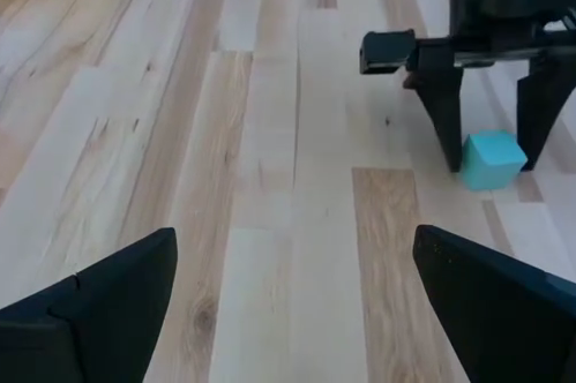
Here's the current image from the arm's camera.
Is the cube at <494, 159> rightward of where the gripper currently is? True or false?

true

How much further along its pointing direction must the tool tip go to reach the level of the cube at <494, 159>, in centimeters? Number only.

15

